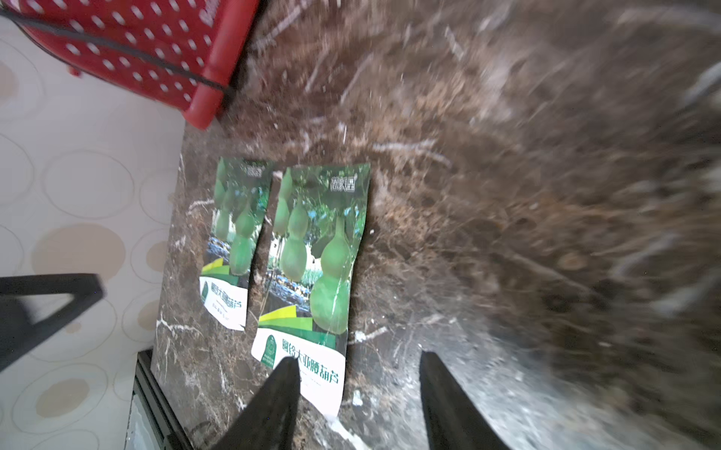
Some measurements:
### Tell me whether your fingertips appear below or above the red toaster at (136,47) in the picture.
Below.

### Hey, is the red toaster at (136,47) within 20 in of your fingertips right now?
Yep.

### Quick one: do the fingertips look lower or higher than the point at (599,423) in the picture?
Higher.

